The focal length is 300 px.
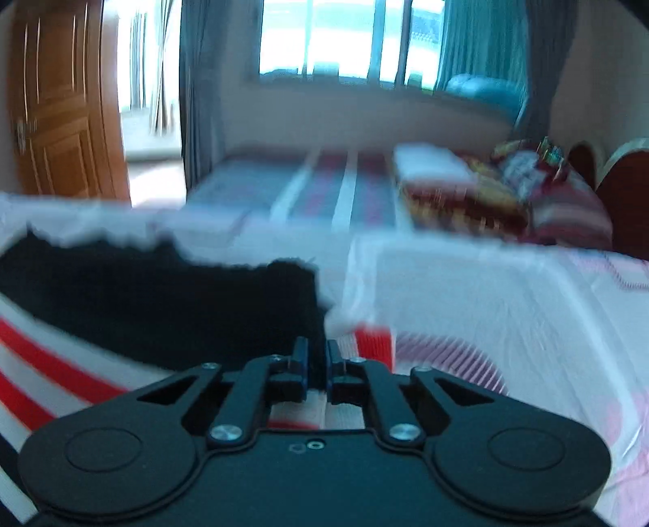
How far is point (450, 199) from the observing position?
40.56 inches

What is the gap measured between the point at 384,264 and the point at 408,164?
3.466 ft

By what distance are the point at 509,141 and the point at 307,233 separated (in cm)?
182.6

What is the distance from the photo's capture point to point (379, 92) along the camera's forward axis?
4.774 feet

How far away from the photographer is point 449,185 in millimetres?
1021

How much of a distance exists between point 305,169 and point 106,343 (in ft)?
4.486

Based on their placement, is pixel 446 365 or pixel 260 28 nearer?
pixel 446 365

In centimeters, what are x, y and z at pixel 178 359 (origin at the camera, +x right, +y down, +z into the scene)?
(-7.6, 4.2, 14.3)

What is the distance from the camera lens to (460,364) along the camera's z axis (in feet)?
0.610

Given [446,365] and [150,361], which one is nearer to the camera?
[150,361]

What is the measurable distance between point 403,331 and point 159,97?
389.6 cm

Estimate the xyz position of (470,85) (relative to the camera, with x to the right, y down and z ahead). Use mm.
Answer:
(1033, -1351, 1604)

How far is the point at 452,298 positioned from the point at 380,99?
1626 mm

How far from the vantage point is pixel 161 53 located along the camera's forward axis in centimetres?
240.3

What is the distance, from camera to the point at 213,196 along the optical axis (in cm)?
106.3

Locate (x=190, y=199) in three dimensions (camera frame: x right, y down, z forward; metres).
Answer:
(-0.498, -0.302, 1.039)

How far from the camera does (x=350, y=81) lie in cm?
143.4

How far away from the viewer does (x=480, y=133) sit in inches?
58.66

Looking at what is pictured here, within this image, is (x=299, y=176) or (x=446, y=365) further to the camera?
(x=299, y=176)

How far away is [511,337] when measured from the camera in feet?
0.679

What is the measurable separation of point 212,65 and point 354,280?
5.666 feet

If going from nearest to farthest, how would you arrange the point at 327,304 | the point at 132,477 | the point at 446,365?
1. the point at 132,477
2. the point at 446,365
3. the point at 327,304

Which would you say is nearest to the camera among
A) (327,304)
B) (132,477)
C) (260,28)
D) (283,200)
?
(132,477)
